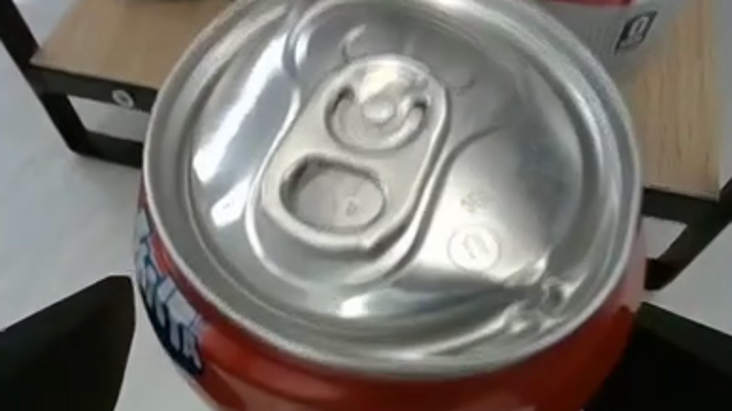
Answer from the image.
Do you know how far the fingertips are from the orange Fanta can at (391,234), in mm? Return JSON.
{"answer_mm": 48}
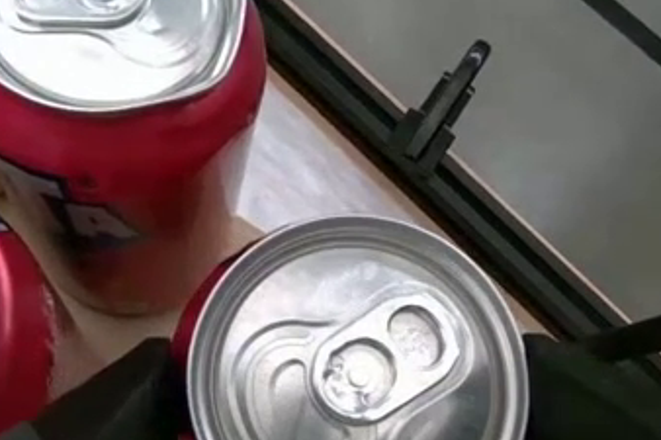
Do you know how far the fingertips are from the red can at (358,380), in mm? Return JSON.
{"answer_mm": 15}
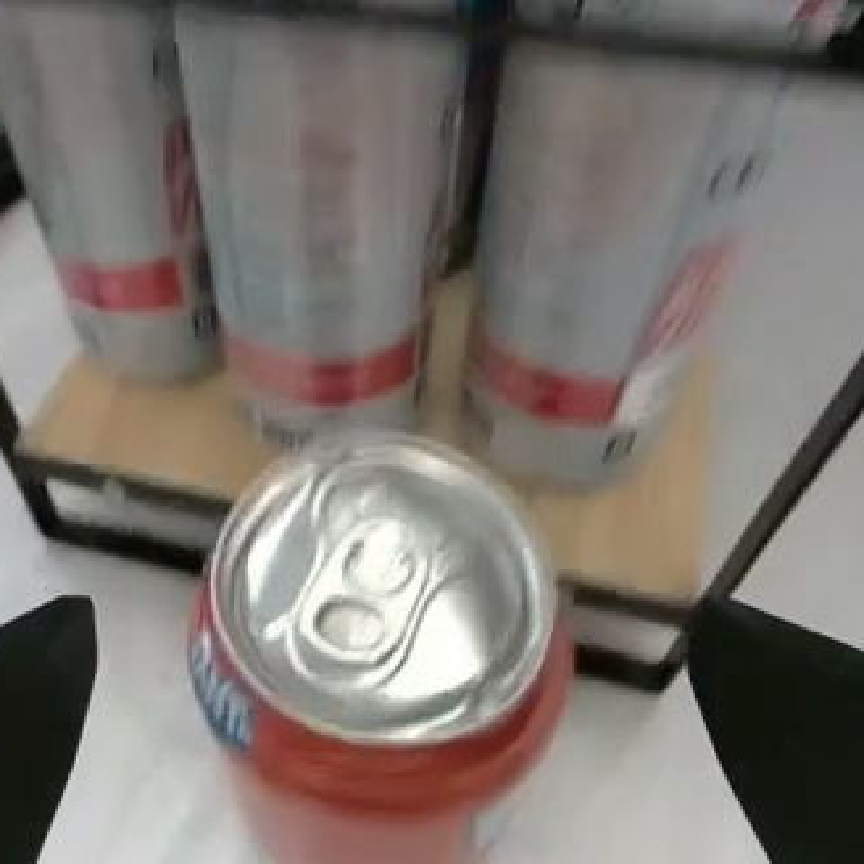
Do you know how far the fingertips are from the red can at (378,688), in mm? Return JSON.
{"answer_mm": 14}
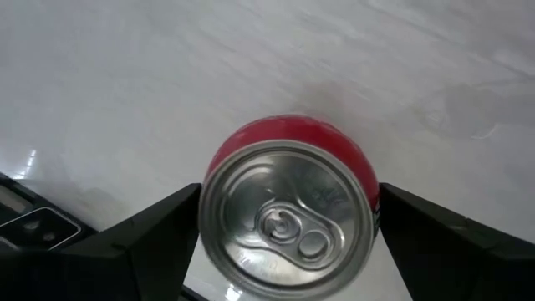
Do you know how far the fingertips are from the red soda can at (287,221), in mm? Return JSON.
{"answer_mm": 21}
